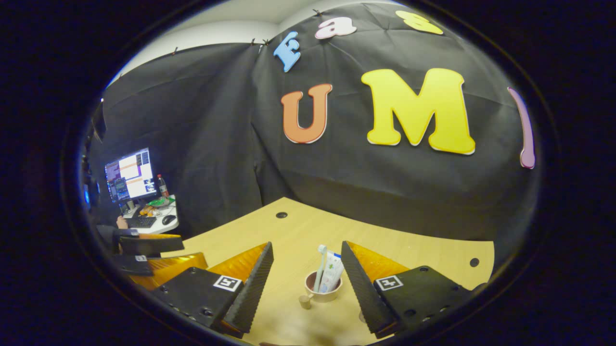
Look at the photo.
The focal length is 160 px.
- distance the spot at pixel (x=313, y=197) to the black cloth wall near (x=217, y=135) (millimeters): 712
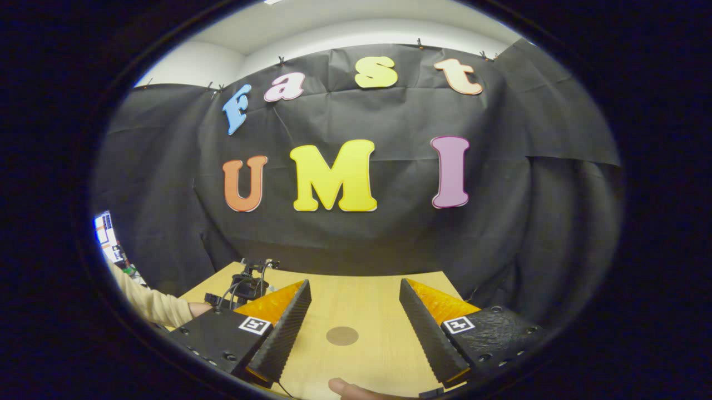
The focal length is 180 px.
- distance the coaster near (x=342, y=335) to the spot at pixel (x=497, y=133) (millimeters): 1109
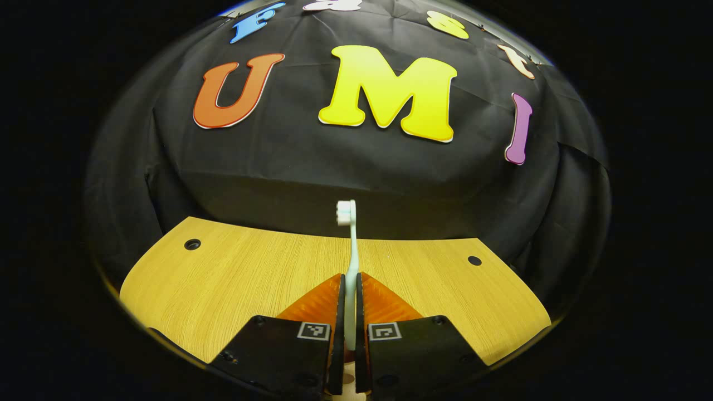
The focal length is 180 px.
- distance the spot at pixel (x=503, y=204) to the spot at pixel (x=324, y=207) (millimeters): 599
